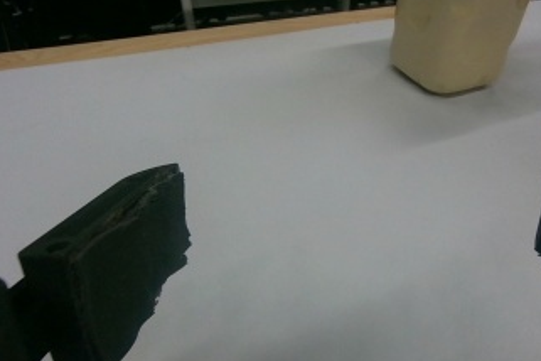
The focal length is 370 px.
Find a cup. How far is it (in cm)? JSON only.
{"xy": [459, 22], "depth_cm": 26.4}
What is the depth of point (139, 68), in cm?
32.1
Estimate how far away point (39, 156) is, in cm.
22.7
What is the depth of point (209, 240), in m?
0.185
